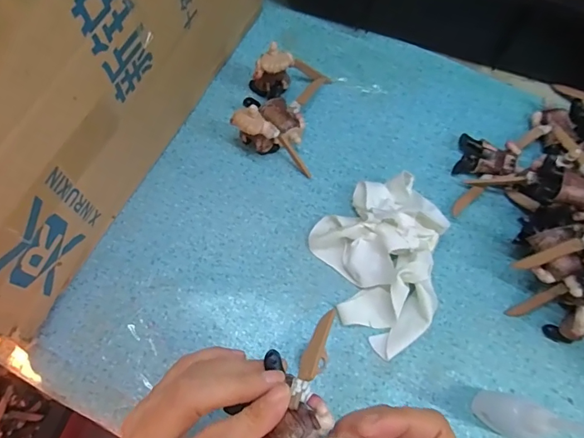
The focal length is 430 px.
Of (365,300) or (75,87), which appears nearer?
(75,87)

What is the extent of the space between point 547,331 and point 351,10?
0.337m

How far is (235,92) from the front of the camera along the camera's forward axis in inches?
15.65

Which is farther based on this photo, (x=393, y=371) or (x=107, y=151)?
(x=393, y=371)

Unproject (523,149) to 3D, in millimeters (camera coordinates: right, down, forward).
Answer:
(198, -60, 384)

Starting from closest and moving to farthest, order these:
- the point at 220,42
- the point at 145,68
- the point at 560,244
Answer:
the point at 145,68, the point at 560,244, the point at 220,42

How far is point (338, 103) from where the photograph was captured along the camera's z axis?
15.76 inches

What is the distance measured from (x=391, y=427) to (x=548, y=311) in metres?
0.219

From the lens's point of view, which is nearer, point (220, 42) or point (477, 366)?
point (477, 366)

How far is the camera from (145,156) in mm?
344

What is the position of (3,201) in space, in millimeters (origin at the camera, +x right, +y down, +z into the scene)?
(-147, -9, 208)

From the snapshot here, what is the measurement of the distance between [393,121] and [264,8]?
0.574 ft

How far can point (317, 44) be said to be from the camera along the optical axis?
0.422 m

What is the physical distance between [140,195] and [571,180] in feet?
1.090

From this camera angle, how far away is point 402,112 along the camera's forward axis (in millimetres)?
397

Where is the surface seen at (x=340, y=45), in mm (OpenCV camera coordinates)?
(47, -170, 424)

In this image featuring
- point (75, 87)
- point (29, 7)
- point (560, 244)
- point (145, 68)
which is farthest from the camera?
point (560, 244)

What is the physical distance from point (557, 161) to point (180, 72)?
294 mm

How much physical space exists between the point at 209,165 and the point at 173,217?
5.7 centimetres

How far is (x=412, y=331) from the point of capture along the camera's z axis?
325mm

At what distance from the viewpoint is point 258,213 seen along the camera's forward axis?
360 millimetres

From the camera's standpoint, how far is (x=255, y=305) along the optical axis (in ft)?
1.084

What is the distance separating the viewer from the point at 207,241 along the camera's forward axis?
0.348 metres
